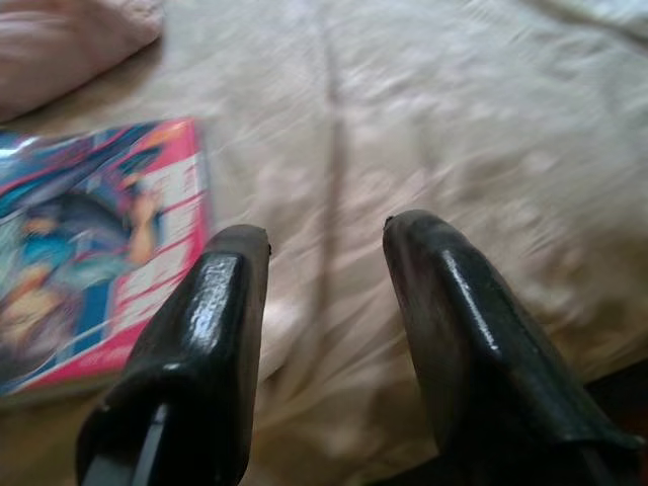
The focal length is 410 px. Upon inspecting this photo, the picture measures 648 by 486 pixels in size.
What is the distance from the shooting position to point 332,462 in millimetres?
185

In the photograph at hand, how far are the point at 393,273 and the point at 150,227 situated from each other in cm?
16.2

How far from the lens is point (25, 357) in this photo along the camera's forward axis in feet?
0.561

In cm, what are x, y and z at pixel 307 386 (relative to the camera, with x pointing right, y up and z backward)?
(-0.7, -6.9, -18.4)

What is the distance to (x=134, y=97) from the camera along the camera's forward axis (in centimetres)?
34.1

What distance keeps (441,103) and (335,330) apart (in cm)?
22.8

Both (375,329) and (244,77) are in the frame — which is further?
(244,77)

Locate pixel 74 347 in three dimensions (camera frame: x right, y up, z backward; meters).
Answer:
(-0.108, -0.049, -0.175)

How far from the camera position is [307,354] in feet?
0.621

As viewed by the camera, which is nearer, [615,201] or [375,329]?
[375,329]

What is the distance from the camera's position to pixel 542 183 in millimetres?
272

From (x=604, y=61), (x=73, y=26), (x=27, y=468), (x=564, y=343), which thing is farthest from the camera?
(x=604, y=61)

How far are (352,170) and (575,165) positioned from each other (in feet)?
0.521

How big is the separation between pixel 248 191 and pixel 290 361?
0.121 m

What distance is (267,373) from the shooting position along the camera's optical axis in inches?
7.03

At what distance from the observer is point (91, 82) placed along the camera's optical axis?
0.352 m

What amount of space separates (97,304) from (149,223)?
0.182ft

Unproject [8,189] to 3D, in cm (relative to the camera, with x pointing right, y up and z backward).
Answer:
(-19.0, 2.7, -24.4)

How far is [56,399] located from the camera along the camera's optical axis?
169 mm

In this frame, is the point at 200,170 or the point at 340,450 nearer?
the point at 340,450

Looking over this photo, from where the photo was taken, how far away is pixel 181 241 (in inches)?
8.67

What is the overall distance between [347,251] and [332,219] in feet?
0.085

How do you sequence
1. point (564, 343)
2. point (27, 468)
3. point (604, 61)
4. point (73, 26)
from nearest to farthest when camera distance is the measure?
point (27, 468)
point (564, 343)
point (73, 26)
point (604, 61)
